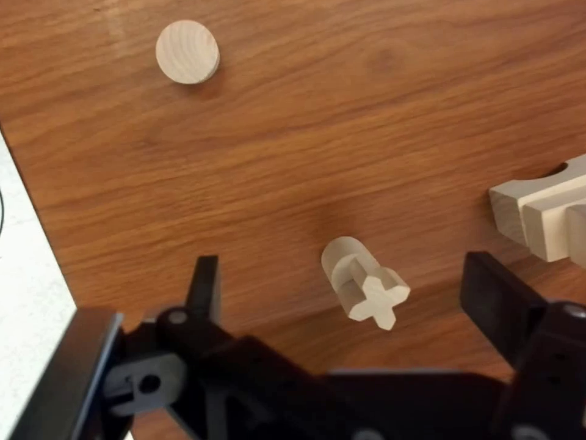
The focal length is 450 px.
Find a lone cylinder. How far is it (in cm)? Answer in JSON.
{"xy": [188, 51], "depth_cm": 20.9}
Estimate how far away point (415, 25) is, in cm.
23.7
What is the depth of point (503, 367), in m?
0.300
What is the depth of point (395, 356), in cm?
29.6
